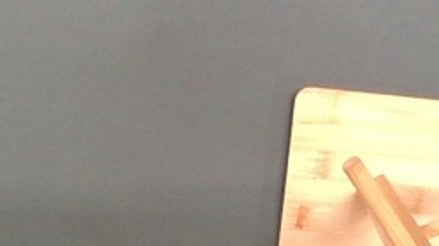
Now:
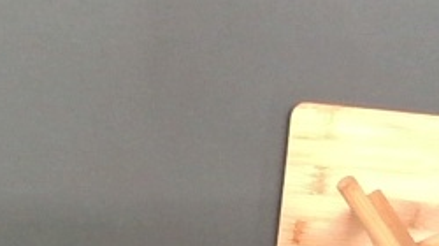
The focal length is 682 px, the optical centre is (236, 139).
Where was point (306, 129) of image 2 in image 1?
[310, 113]
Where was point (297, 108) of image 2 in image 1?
[301, 92]
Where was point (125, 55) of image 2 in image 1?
[129, 39]
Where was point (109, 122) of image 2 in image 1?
[113, 106]
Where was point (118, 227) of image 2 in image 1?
[121, 211]
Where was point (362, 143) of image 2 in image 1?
[366, 128]
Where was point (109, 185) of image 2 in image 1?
[113, 169]
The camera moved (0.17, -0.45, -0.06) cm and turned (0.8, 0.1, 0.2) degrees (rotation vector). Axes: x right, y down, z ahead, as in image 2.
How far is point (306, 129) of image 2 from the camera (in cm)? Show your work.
In image 1: (310, 113)
Lens distortion: small
Without the rotation = (310, 113) rotated by (-0.8, -0.1, -0.2) degrees = (309, 122)
Parallax in y = 122 - 129 = -7 px, too small to triangulate
Estimated depth ≈ 55.1 cm
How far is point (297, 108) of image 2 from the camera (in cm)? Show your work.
In image 1: (301, 92)
Lens distortion: small
Without the rotation = (301, 92) rotated by (-0.8, -0.1, -0.2) degrees = (300, 101)
Parallax in y = 101 - 108 = -7 px, too small to triangulate
Estimated depth ≈ 54.9 cm
